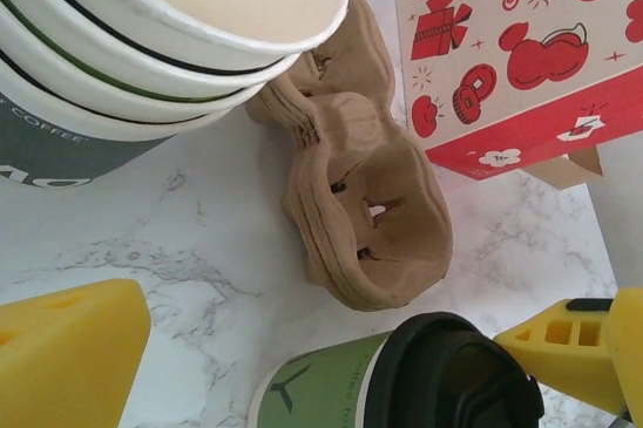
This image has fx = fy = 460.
1. how much do i slide the jaws over and up or down so they're lined up on the takeout coffee cup seen at (319, 405)
No need to be exact. Write numbers in words. It may not be in the frame, in which case answer None.
left two centimetres; down eleven centimetres
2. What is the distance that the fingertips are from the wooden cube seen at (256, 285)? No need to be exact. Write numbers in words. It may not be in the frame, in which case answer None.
None
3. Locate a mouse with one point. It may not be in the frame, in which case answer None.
None
